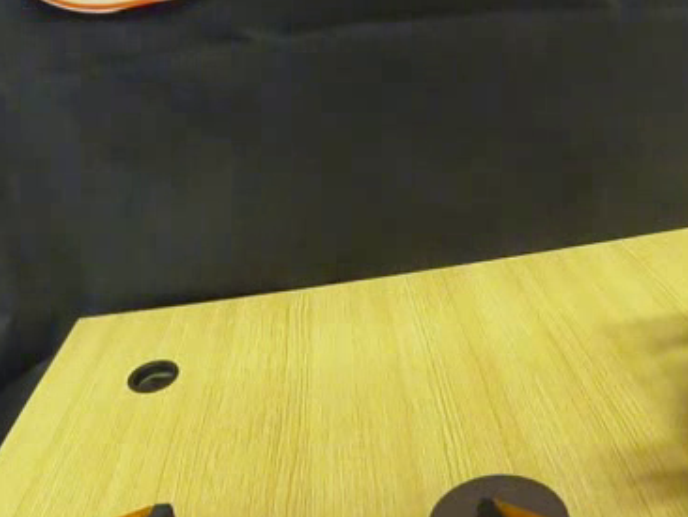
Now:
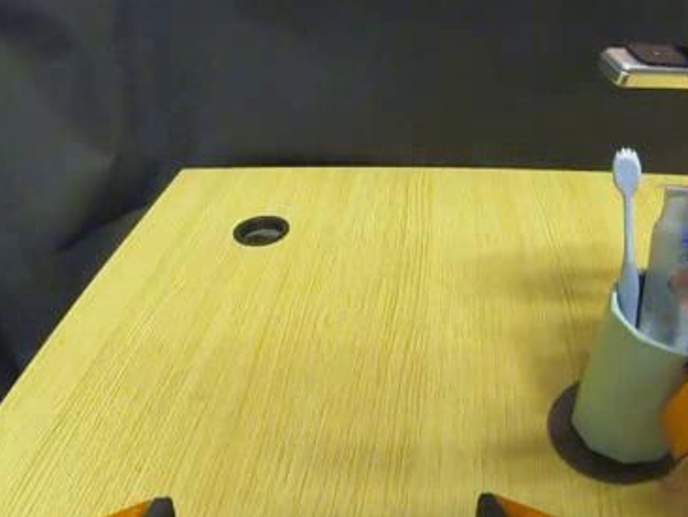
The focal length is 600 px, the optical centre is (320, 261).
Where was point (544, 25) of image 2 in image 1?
[390, 135]
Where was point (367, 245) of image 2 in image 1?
[251, 379]
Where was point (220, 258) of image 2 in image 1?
[118, 406]
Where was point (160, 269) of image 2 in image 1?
[64, 422]
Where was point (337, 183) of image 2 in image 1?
[222, 318]
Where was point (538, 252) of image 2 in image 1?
[418, 360]
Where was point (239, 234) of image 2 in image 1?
[134, 380]
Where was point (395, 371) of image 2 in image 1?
[287, 501]
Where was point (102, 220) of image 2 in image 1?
[9, 374]
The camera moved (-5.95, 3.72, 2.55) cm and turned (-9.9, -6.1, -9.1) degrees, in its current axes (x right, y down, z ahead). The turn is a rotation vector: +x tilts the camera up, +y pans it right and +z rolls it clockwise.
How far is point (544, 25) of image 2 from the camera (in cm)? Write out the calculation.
In image 1: (390, 135)
Lens distortion: too large to triangulate
Depth by eye ~ 53.6 cm
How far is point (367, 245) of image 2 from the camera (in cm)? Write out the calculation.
In image 1: (251, 379)
Lens distortion: too large to triangulate
Depth by eye ~ 56.4 cm
